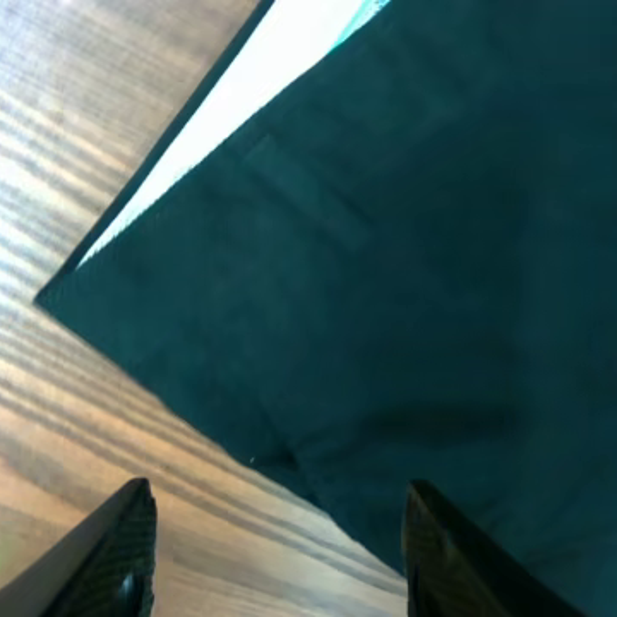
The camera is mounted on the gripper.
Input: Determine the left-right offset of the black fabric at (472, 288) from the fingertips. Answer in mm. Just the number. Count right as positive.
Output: +64
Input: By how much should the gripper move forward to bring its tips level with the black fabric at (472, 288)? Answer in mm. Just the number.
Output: 101
